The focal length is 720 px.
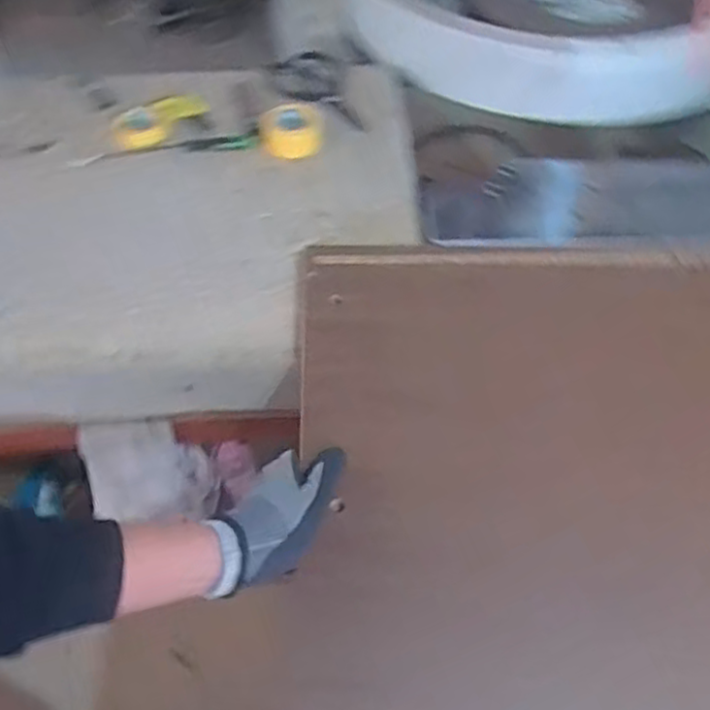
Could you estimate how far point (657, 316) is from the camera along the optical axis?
74.0cm

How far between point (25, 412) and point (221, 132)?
414 mm

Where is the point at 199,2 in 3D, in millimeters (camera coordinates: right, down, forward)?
(-525, -1190, 2419)

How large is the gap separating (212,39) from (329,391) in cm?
217.4

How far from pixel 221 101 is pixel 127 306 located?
1.217 feet

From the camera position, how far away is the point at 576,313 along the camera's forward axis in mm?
738

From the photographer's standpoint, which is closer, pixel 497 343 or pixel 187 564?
pixel 187 564

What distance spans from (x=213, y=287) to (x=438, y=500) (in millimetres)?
337

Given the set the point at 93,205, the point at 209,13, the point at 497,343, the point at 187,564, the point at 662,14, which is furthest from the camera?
the point at 209,13

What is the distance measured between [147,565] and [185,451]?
1.356 feet

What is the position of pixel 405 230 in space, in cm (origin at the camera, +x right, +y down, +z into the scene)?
(5.7, -14.1, 81.2)

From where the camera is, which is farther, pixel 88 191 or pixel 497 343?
pixel 88 191

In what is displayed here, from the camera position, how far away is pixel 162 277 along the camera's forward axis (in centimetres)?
78.0

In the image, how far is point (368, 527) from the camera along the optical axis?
600 millimetres

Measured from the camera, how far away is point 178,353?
717 millimetres

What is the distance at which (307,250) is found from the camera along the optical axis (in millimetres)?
797

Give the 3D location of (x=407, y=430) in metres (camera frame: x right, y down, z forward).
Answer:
(0.048, 0.068, 0.657)

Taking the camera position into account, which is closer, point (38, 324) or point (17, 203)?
point (38, 324)

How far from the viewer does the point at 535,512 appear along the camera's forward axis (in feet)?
1.98

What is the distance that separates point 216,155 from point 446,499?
0.54 metres

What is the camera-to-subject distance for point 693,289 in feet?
2.46

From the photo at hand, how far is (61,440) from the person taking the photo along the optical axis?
0.86 m

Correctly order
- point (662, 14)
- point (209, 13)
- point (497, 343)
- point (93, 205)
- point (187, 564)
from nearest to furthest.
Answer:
point (187, 564)
point (497, 343)
point (93, 205)
point (662, 14)
point (209, 13)
